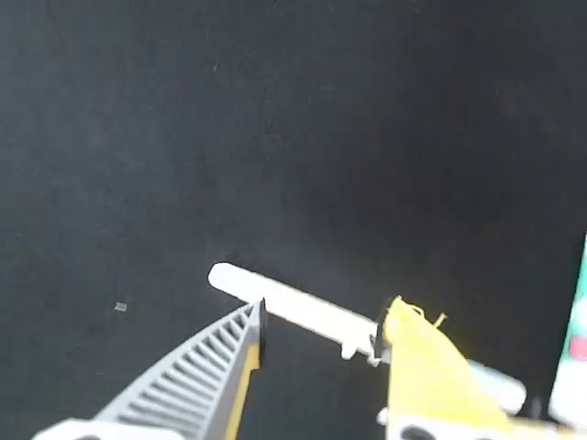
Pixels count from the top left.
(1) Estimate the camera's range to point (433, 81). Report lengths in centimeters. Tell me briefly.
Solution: By my estimate, point (433, 81) is 17.9 cm from the camera.
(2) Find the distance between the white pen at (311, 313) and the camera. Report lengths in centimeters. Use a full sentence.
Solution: The distance from the camera to the white pen at (311, 313) is 17.6 cm.
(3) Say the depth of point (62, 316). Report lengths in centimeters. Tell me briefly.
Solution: In camera coordinates, point (62, 316) has a depth of 17.8 cm.
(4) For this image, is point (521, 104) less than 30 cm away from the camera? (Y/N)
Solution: Y.
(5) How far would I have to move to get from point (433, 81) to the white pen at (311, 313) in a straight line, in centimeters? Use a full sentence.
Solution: The white pen at (311, 313) lies at a distance from point (433, 81) of about 11.2 cm.
